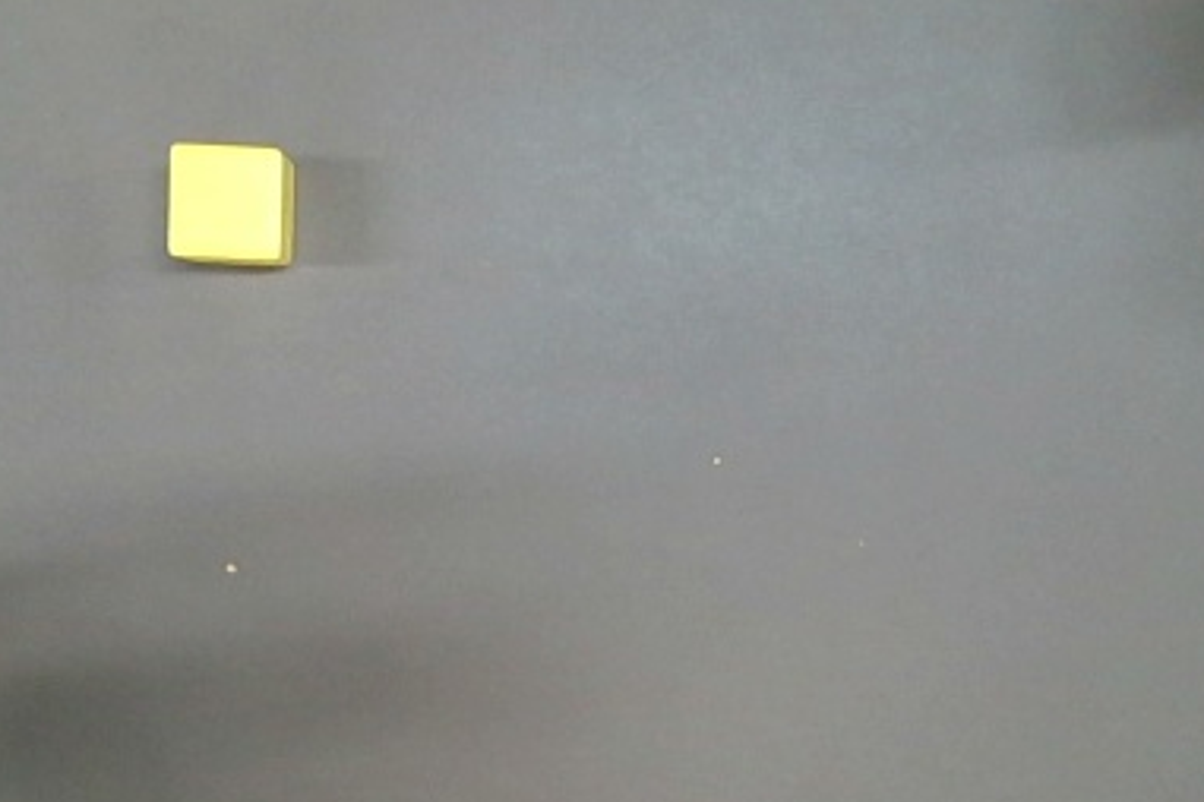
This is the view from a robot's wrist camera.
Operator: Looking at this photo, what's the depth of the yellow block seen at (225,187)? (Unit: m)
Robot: 0.539 meters.
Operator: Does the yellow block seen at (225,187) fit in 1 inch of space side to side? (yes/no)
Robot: No.
